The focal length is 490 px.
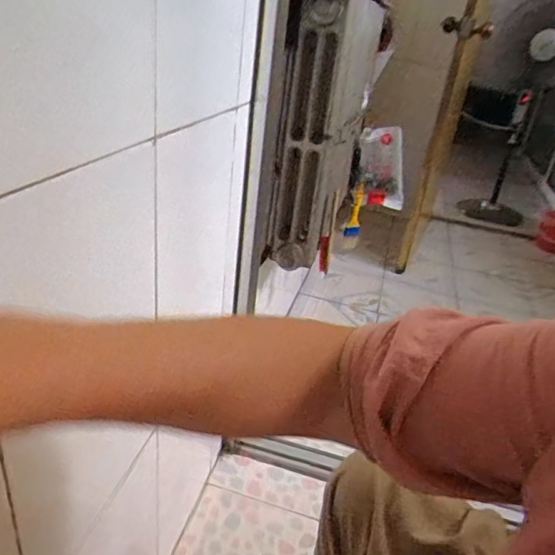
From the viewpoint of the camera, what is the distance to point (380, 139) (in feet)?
5.085

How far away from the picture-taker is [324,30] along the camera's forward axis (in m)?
0.874

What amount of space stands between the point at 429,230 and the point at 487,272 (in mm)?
384

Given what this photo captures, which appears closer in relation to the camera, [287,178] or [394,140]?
[287,178]

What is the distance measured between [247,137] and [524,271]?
6.584 ft

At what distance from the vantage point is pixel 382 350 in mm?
307

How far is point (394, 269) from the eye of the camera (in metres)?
2.177

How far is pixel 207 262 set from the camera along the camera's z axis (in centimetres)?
89.9

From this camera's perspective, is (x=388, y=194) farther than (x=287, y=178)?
Yes

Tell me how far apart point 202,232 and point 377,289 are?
1.324 metres

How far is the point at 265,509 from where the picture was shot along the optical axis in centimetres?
103.6

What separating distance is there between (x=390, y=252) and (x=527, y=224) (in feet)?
3.017

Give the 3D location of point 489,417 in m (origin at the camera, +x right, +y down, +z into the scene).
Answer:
(0.120, 0.079, 0.278)

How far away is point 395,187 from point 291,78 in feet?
2.736

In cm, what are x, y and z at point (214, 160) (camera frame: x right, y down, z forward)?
(-10.0, -18.4, 77.4)

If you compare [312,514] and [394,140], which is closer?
[312,514]

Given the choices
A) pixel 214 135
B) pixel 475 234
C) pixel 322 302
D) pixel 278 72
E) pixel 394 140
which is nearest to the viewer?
pixel 214 135

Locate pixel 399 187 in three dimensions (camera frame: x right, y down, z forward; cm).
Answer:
(40.8, -30.3, 165.0)

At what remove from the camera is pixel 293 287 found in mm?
1627

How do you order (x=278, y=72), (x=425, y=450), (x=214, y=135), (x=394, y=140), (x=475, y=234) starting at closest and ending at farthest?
(x=425, y=450), (x=214, y=135), (x=278, y=72), (x=394, y=140), (x=475, y=234)

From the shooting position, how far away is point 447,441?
0.926ft

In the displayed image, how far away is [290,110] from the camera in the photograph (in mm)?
945

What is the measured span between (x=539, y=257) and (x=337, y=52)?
1.993 meters
